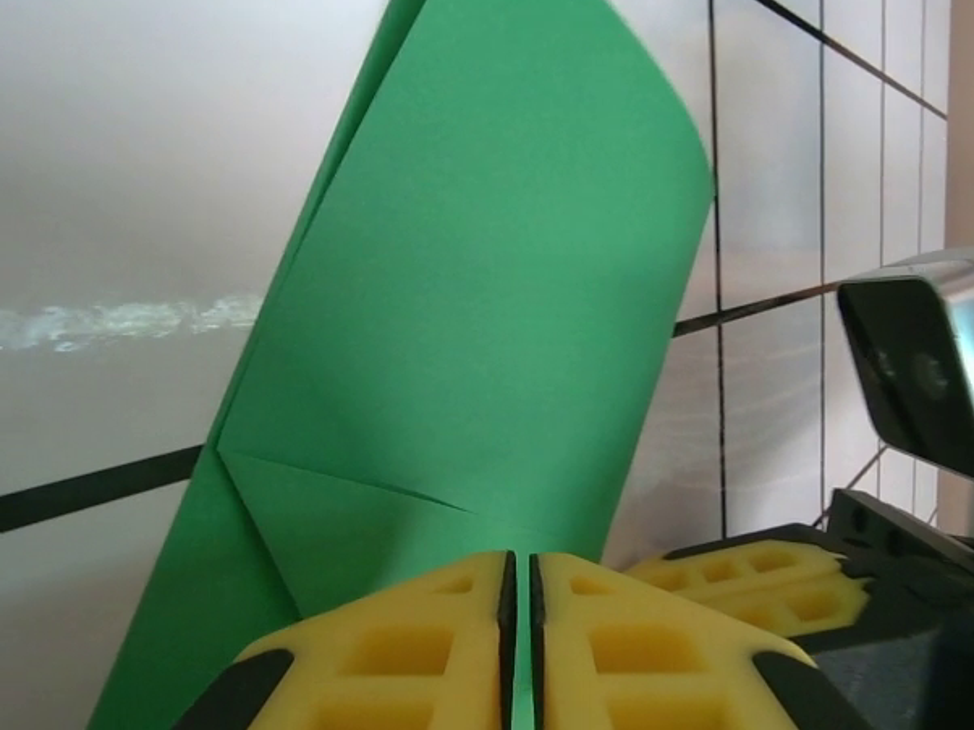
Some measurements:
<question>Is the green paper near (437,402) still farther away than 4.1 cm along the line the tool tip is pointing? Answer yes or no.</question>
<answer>no</answer>
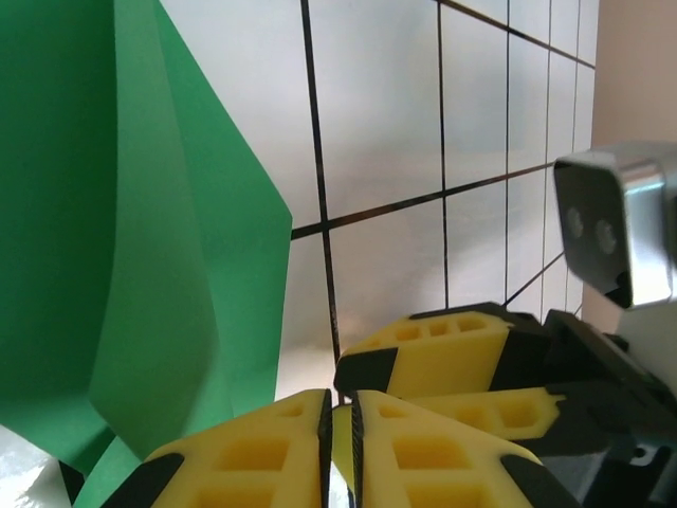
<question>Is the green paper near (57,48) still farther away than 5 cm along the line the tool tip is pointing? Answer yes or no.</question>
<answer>no</answer>
